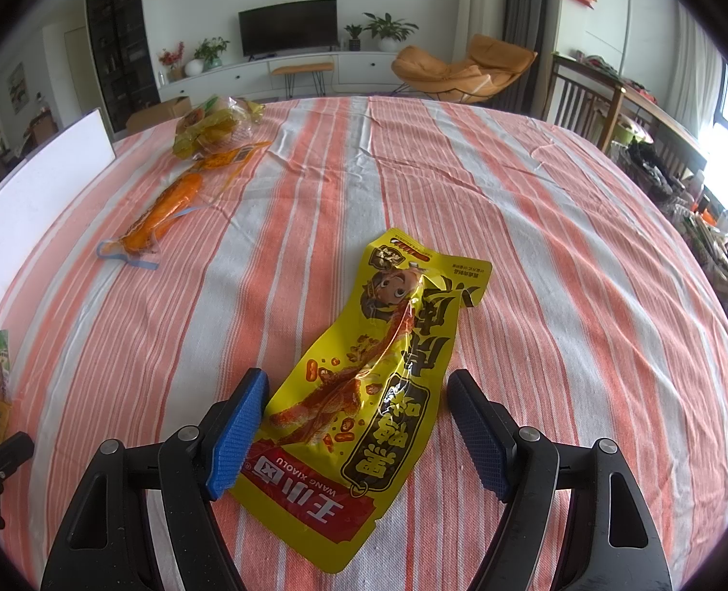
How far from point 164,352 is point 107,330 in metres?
0.056

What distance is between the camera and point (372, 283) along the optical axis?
5.63 inches

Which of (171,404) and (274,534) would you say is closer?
(274,534)

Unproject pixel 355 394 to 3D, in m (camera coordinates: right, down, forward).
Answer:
(-0.003, 0.036, 0.103)

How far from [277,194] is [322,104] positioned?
0.251 meters

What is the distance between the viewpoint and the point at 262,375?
4.21 inches

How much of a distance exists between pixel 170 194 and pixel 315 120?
205mm

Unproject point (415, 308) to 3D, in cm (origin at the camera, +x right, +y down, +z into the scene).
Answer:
(2.2, 0.6, 12.6)

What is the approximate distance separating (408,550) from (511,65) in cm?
212.5

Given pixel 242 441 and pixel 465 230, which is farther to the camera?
pixel 465 230

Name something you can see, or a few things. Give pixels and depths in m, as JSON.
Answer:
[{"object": "yellow snack packet", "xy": [373, 377], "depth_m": 0.108}]

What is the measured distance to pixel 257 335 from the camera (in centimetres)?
13.3

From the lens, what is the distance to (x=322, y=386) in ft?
0.361

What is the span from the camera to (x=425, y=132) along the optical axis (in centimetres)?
28.5

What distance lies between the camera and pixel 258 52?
73.55 inches

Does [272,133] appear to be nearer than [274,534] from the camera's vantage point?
No

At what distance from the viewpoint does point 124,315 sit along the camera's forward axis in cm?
13.8

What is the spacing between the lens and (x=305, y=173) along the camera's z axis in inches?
8.85
